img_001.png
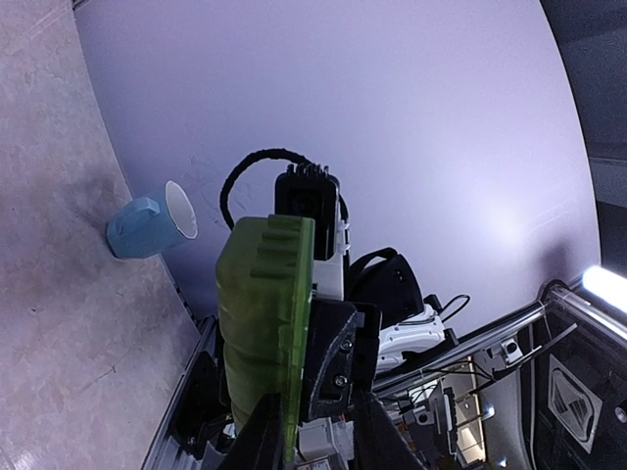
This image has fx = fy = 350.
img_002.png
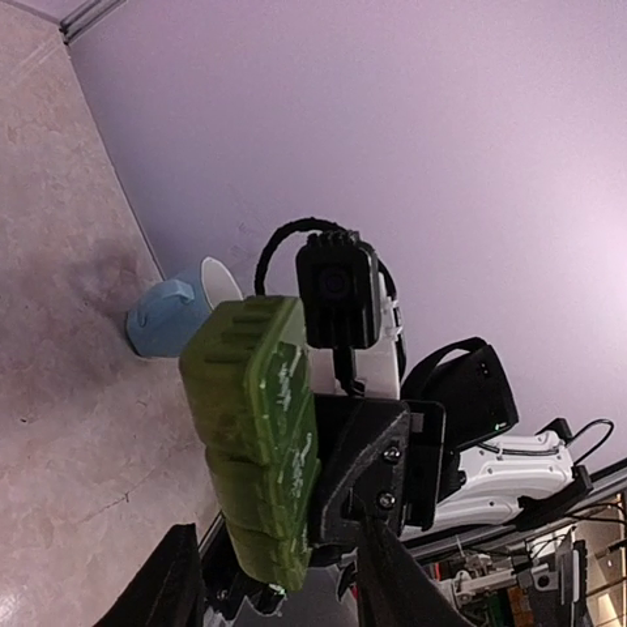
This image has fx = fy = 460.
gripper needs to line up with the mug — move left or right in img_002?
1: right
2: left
2: left
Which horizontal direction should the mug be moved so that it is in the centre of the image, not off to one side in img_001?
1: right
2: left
1: right
